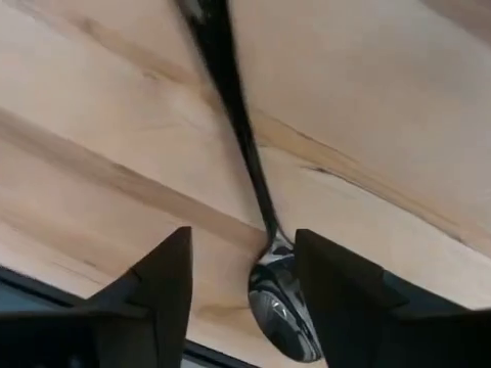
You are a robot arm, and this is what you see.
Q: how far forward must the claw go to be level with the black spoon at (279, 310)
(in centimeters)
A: Around 1.8 cm forward.
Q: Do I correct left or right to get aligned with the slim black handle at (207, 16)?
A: Should be left.
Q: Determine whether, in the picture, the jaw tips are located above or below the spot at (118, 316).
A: The jaw tips appear above the spot at (118, 316) in the picture.
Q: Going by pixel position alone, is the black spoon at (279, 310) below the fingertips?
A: Yes.
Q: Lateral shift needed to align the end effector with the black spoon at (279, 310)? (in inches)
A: For the black spoon at (279, 310): 0.6 in to the right.
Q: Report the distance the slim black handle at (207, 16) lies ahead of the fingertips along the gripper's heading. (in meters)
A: About 0.006 m along the axis.
